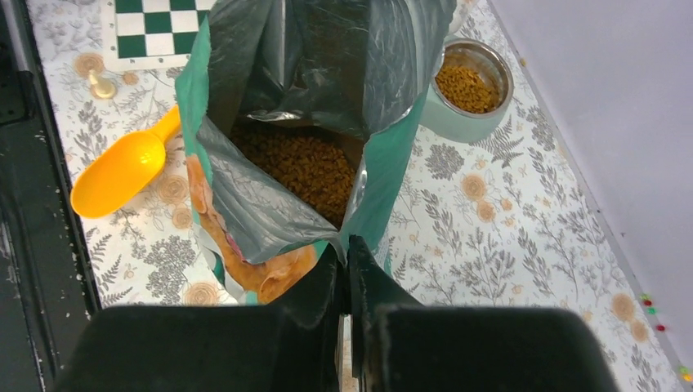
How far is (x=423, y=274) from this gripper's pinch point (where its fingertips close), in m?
0.37

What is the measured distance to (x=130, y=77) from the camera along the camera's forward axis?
491mm

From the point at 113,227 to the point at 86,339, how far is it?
1.622 ft

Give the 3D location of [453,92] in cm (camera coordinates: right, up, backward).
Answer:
(15.9, 16.6, -54.4)

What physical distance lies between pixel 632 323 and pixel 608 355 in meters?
0.07

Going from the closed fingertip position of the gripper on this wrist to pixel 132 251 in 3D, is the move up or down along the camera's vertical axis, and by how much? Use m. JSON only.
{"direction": "down", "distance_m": 0.047}

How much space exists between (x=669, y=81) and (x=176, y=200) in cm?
64.5

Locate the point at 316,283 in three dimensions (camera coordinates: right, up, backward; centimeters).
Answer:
(-0.9, -2.2, -9.3)

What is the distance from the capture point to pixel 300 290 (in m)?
0.09

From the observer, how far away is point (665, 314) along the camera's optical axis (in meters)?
0.54

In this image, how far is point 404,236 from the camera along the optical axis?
0.50 metres

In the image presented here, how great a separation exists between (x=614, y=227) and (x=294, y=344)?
26.92 inches

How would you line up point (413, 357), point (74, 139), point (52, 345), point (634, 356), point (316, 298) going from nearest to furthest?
point (413, 357) < point (316, 298) < point (52, 345) < point (74, 139) < point (634, 356)

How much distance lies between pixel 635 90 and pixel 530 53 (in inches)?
7.41

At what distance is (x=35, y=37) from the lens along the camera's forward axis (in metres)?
0.48

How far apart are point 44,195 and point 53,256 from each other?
3.07 inches

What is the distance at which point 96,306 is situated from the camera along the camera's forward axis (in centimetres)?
42.0

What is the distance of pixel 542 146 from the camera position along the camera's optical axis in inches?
22.80

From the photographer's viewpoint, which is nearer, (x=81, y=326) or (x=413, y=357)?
(x=413, y=357)

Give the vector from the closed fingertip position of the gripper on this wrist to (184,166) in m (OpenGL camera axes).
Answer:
(-0.222, 0.064, -0.325)

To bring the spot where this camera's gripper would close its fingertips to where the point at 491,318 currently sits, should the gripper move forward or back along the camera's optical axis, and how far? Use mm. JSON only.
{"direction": "back", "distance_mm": 116}

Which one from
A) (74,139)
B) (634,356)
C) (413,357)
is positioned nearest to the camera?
(413,357)

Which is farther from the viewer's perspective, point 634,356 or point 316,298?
point 634,356

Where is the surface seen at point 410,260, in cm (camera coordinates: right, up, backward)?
(8.5, -8.5, -49.7)

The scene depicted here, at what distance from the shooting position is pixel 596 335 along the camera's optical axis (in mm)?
518

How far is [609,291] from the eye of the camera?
0.54m

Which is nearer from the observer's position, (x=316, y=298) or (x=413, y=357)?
(x=413, y=357)
